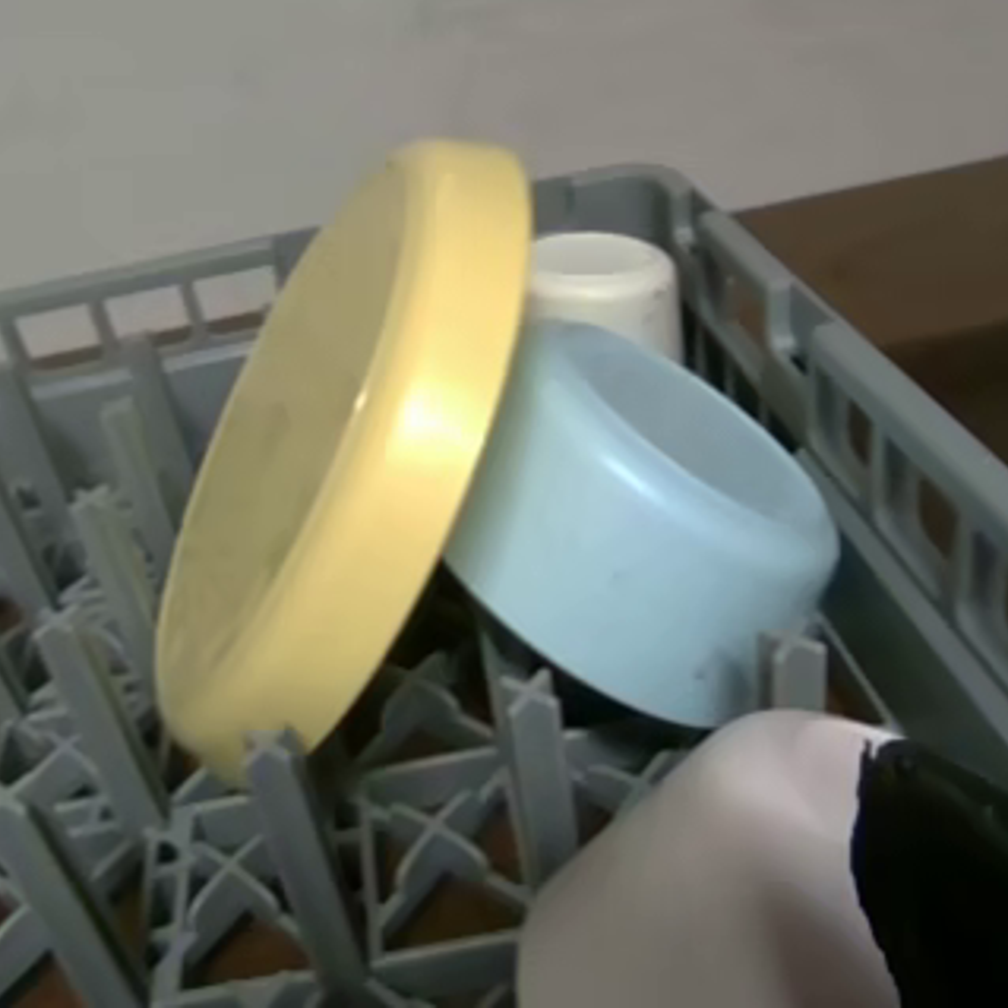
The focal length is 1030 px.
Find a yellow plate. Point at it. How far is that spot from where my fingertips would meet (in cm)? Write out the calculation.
Where the fingertips would meet: at (382, 803), depth: about 9.5 cm
Yellow plate: at (333, 485), depth: about 20.6 cm
Forward = object depth - fingertip depth = 20.6 - 9.5 = 11.1 cm
Right of the fingertips: about -1.1 cm
Down from the fingertips: about -2.5 cm
Total distance = sqrt(forward^2 + right^2 + down^2) = sqrt(11.1^2 + (-1.1)^2 + (-2.5)^2) = 11.4 cm
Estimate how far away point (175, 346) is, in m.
0.444
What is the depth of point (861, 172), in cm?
60.6
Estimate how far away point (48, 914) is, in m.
0.216
